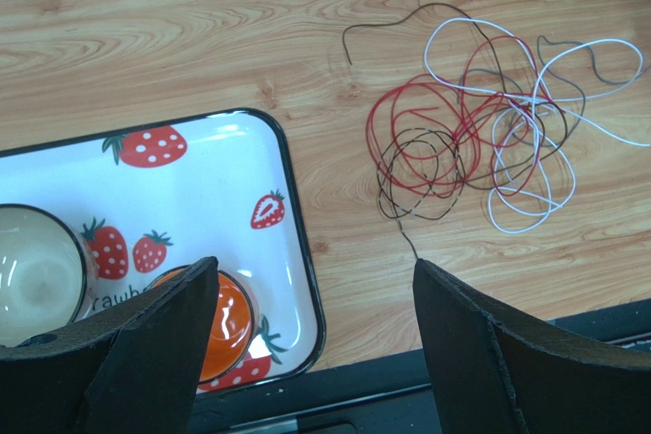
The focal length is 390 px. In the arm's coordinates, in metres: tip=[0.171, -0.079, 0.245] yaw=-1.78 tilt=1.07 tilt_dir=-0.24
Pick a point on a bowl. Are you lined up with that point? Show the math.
Bowl: pixel (11, 269)
Going straight down, the gripper lands at: (305, 286)
Gap right in the picture ≈ -0.265 m
Gap up in the picture ≈ 0.012 m
Picture right, in the arm's axes = (cos(yaw), sin(yaw)) = (cos(-1.78), sin(-1.78)) = (-0.208, -0.978)
Picture up, in the arm's axes = (-sin(yaw), cos(yaw)) = (0.978, -0.208)
Move = gap right * picture right + gap up * picture up = -0.265 * (-0.208, -0.978) + 0.012 * (0.978, -0.208) = (0.067, 0.257) m
Target = tip + move = (0.171, -0.079) + (0.067, 0.257) = (0.238, 0.178) m
Length of the move = sqrt(0.067^2 + 0.257^2) = 0.266 m
Lined up (within 0.02 m)? 0.266 >= 0.02, so no
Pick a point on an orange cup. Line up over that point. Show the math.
Orange cup: pixel (232, 329)
Going straight down, the gripper lands at: (305, 286)
Gap right in the picture ≈ -0.059 m
Gap up in the picture ≈ -0.036 m
Picture right, in the arm's axes = (cos(yaw), sin(yaw)) = (cos(-1.78), sin(-1.78)) = (-0.208, -0.978)
Picture up, in the arm's axes = (-sin(yaw), cos(yaw)) = (0.978, -0.208)
Move = gap right * picture right + gap up * picture up = -0.059 * (-0.208, -0.978) + (-0.036) * (0.978, -0.208) = (-0.023, 0.065) m
Target = tip + move = (0.171, -0.079) + (-0.023, 0.065) = (0.148, -0.014) m
Length of the move = sqrt((-0.023)^2 + 0.065^2) = 0.069 m
Lined up to begin with (within 0.02 m)? 0.069 >= 0.02, so no
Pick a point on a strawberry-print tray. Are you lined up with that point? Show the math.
Strawberry-print tray: pixel (174, 190)
Going straight down, the gripper lands at: (305, 286)
Gap right in the picture ≈ -0.132 m
Gap up in the picture ≈ 0.093 m
Picture right, in the arm's axes = (cos(yaw), sin(yaw)) = (cos(-1.78), sin(-1.78)) = (-0.208, -0.978)
Picture up, in the arm's axes = (-sin(yaw), cos(yaw)) = (0.978, -0.208)
Move = gap right * picture right + gap up * picture up = -0.132 * (-0.208, -0.978) + 0.093 * (0.978, -0.208) = (0.118, 0.110) m
Target = tip + move = (0.171, -0.079) + (0.118, 0.110) = (0.289, 0.031) m
Length of the move = sqrt(0.118^2 + 0.110^2) = 0.161 m
Lined up (within 0.02 m)? 0.161 >= 0.02, so no
